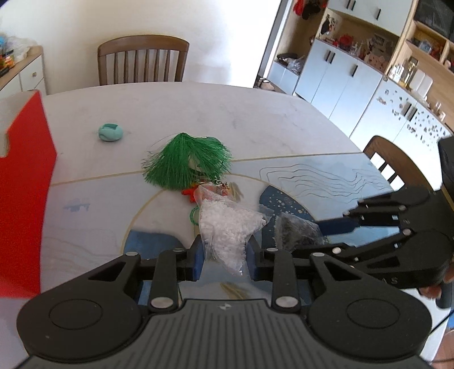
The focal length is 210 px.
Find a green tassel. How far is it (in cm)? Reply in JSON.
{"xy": [186, 162], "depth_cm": 24.5}
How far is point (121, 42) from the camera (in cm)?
72.4
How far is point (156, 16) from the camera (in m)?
0.76
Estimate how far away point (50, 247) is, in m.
0.16
